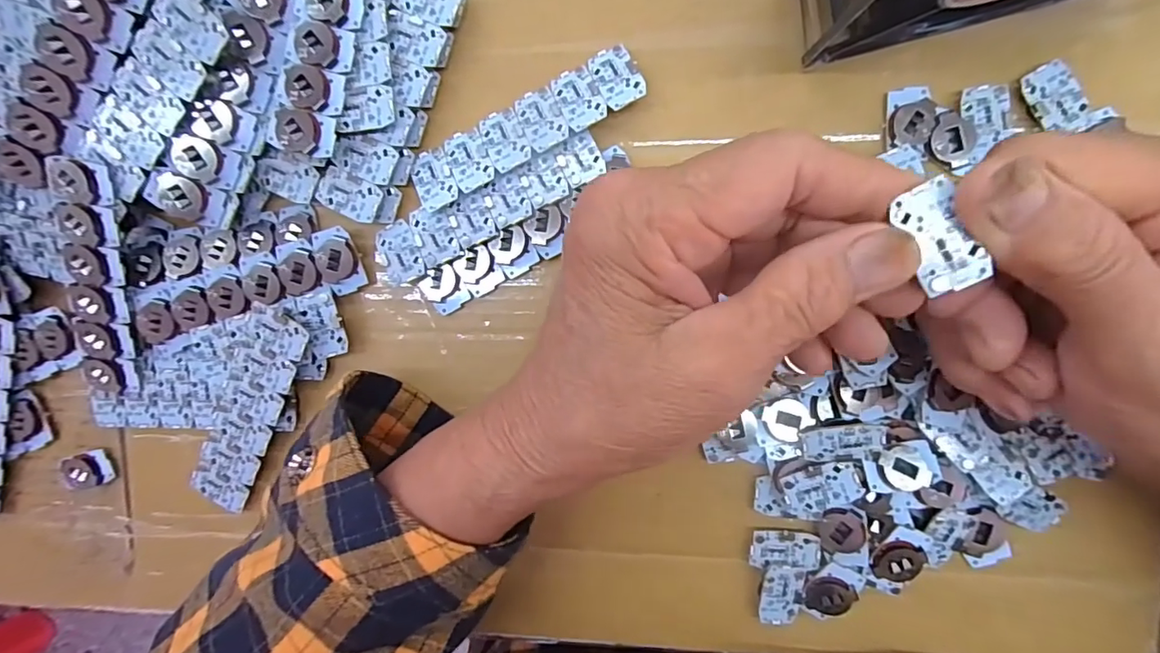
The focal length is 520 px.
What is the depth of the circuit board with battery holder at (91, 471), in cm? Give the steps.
Opposite edges: (62, 478), (114, 462)
True size ≈ 2.7 cm
Apparent size = √((114 - 62)² + (478 - 462)²) = 54 px
Depth = focal length × true size / apparent size = 520 × 2.7 / 54 = 26.0 cm
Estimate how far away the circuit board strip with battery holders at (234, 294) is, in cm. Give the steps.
Opposite edges: (134, 325), (357, 253)
True size ≈ 10.8 cm
Apparent size = √((357 - 134)² + (325 - 253)²) = 234 px
Depth = focal length × true size / apparent size = 520 × 10.8 / 234 = 24.0 cm
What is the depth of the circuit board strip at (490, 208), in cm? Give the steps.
Opposite edges: (380, 264), (597, 146)
True size ≈ 10.9 cm
Apparent size = √((597 - 380)² + (264 - 146)²) = 247 px
Depth = focal length × true size / apparent size = 520 × 10.9 / 247 = 22.9 cm
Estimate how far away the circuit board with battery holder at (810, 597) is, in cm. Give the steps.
Opposite edges: (758, 594), (859, 593)
True size ≈ 4.4 cm
Apparent size = √((859 - 758)² + (594 - 593)²) = 101 px
Depth = focal length × true size / apparent size = 520 × 4.4 / 101 = 22.7 cm
